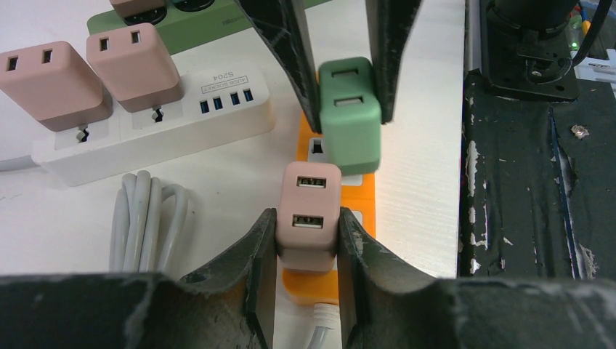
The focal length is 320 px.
- fingertip plane to the white power strip at <221, 114>: 8.7 cm
- left or right the white power strip at <221, 114>: Left
- TCP lateral offset to the glossy orange power strip at <311, 289>: Right 0.1 cm
